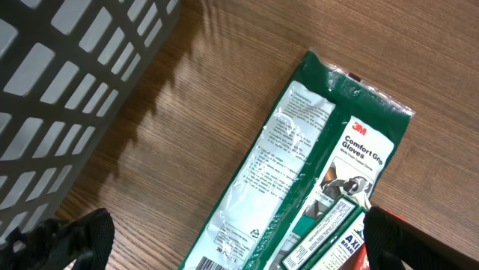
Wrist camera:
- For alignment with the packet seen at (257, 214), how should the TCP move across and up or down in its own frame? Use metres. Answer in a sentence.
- Move the gripper 0.016 m to the right and 0.096 m down.
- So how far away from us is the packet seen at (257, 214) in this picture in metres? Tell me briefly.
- Depth: 0.231 m.
